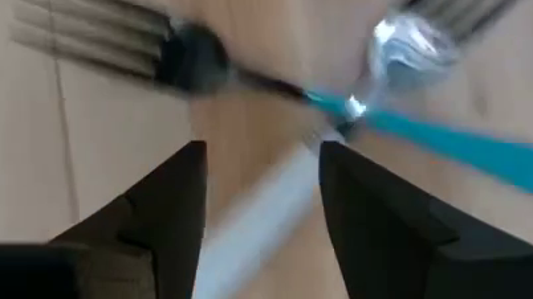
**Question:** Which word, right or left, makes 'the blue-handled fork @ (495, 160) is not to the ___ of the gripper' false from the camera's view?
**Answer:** right

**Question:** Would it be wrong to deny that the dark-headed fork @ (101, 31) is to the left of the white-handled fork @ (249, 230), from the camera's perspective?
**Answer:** yes

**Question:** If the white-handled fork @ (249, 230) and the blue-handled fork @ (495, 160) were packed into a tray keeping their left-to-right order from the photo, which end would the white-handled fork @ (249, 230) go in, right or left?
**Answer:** left

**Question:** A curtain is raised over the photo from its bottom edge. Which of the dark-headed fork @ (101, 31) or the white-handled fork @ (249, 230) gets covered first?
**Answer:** the white-handled fork

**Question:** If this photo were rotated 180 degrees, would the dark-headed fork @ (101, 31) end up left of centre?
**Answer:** no

